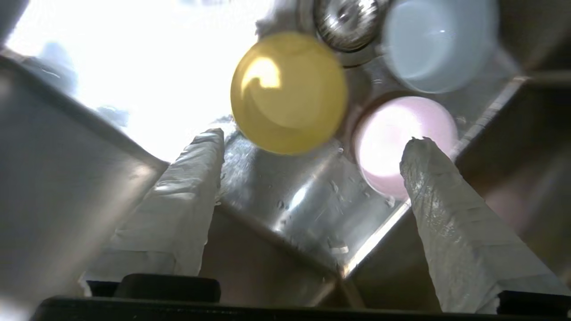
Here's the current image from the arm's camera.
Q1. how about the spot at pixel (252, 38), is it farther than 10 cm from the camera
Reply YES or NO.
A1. YES

